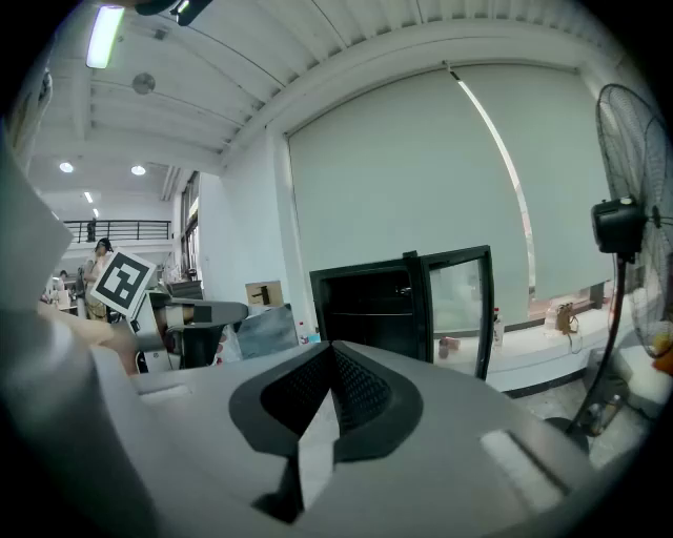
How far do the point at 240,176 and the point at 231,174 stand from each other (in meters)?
0.261

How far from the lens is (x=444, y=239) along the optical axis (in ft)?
2.825

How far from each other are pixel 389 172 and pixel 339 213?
0.476m

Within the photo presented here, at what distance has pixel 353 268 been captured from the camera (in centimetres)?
48.5

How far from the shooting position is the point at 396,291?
1.587 ft

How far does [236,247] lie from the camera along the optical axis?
64.41 inches

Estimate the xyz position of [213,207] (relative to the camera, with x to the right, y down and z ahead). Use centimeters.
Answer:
(-183.0, -88.9, 194.5)

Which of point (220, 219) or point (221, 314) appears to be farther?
point (220, 219)

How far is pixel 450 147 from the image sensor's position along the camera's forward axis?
758 mm

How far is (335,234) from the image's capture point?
48.24 inches

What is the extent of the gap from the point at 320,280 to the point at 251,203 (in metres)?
1.396

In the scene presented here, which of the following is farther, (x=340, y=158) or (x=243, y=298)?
(x=243, y=298)

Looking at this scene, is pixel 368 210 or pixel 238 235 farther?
pixel 238 235

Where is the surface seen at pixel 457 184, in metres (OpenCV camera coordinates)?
(0.752, -0.514, 0.779)

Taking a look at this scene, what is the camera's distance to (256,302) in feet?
4.413

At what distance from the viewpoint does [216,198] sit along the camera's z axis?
1908 millimetres

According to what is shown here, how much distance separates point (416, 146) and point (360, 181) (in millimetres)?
474

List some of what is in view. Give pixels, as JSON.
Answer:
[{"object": "fridge", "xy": [368, 305]}]
